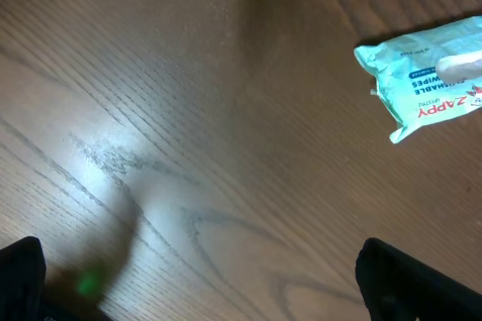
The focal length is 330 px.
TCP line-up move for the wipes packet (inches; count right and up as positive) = 6.7, 0.1
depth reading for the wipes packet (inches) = 9.3
